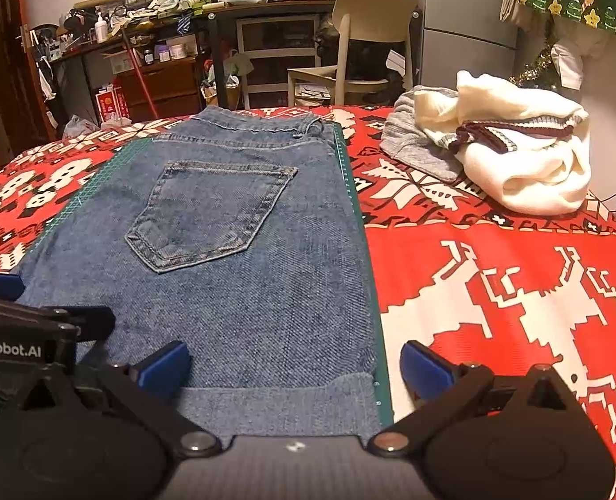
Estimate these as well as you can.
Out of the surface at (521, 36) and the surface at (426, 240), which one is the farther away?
the surface at (521, 36)
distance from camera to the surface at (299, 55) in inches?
63.1 in
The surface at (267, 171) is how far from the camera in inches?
10.2 in
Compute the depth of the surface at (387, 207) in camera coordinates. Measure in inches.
10.1 in
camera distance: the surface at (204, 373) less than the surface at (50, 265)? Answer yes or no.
yes
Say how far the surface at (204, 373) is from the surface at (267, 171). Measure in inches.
6.8 in
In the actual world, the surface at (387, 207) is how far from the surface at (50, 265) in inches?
10.5 in
